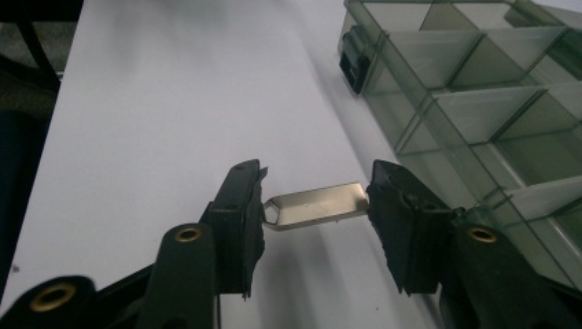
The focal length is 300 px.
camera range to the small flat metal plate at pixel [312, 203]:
0.095 metres
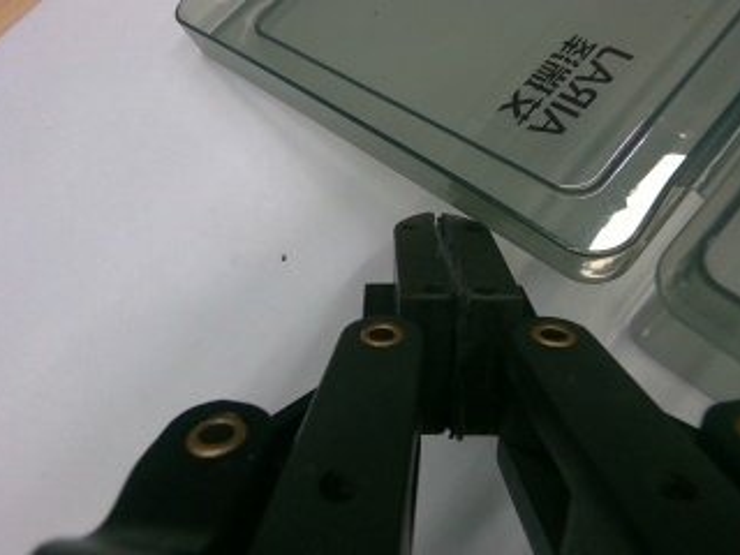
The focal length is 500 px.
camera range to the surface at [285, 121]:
0.137 metres
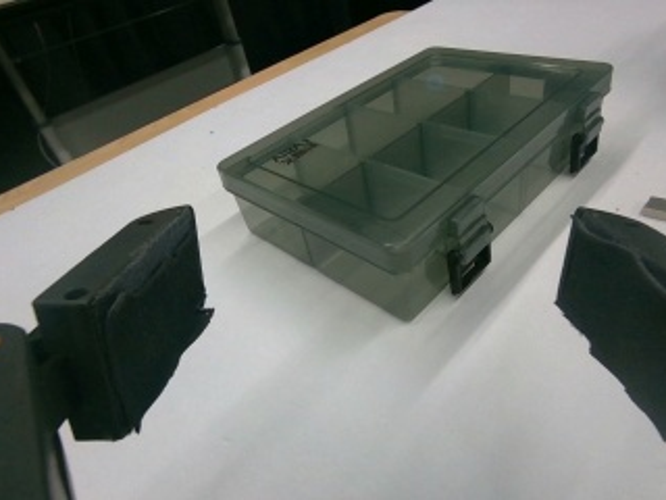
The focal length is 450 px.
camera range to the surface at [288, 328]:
0.212 metres
